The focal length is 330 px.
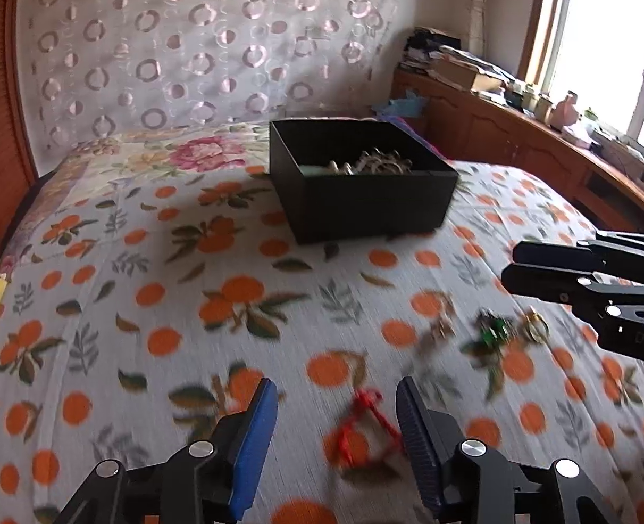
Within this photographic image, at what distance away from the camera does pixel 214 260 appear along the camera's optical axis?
221 millimetres

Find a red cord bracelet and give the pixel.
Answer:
(365, 427)

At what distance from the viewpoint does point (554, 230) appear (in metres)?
0.314

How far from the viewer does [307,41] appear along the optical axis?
1721 millimetres

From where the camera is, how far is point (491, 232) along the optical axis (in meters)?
0.283

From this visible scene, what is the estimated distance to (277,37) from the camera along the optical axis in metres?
1.656

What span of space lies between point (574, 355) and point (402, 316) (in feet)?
0.451

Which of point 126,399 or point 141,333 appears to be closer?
point 126,399

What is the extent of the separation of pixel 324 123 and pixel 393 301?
0.194 m

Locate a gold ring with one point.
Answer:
(535, 326)

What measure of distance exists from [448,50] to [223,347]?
203.9 centimetres

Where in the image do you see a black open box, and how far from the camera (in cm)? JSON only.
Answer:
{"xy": [365, 182], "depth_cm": 21.6}

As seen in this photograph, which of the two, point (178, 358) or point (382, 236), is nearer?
point (178, 358)

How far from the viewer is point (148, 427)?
12.8 centimetres

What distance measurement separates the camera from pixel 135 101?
5.162 feet

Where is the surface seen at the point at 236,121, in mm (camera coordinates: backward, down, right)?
(-1933, -915, -549)

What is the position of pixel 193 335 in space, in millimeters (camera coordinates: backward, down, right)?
(-172, 40, -73)

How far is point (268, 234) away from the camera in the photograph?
9.70 inches

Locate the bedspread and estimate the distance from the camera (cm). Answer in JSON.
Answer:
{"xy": [232, 315], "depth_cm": 18.5}

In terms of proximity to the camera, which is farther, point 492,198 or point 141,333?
point 492,198

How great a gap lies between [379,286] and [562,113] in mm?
1672
